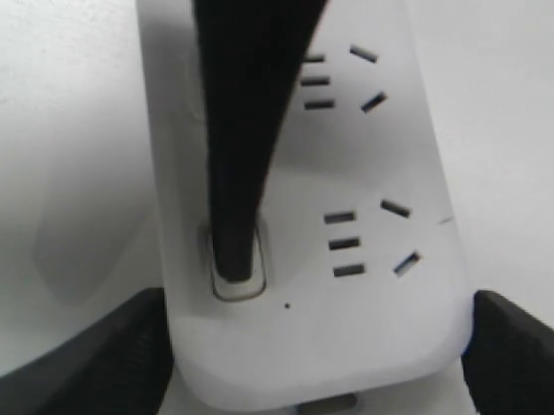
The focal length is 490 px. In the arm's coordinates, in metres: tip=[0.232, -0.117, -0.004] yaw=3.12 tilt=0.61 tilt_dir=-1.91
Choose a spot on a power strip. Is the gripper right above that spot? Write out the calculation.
Power strip: pixel (361, 308)
Where the gripper would land: (323, 346)
Error right in the image ≈ 0.002 m
Error up in the image ≈ 0.008 m
Image right, in the arm's axes = (cos(yaw), sin(yaw)) = (cos(3.12), sin(3.12)) = (-1.000, 0.022)
Image up, in the arm's axes = (-sin(yaw), cos(yaw)) = (-0.022, -1.000)
Move = error right × image right + error up × image up = 0.002 × (-1.000, 0.022) + 0.008 × (-0.022, -1.000) = (-0.002, -0.008) m
New position = tip + move = (0.232, -0.117) + (-0.002, -0.008) = (0.230, -0.125) m
Distance to move = √((-0.002)² + (-0.008)²) = 0.008 m
Lined up (within 0.02 m)? 0.008 < 0.02, so yes
